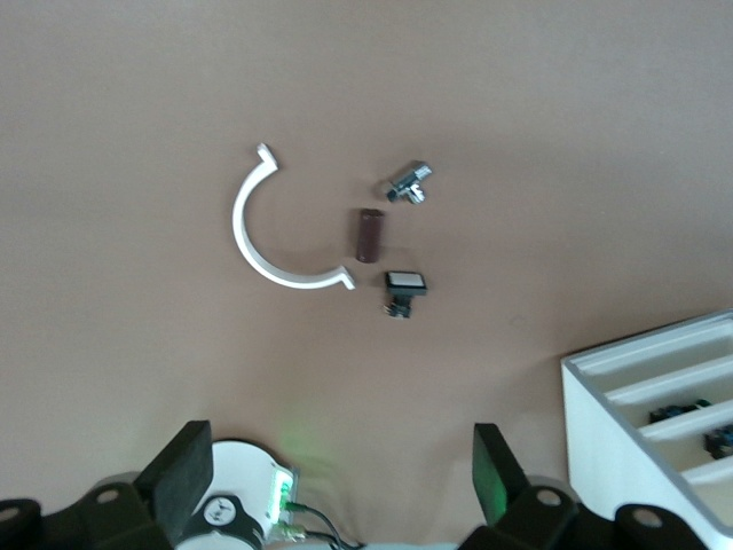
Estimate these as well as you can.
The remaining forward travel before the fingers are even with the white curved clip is 13.4 inches.
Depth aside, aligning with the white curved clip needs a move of 4.1 inches left and 6.1 inches up.
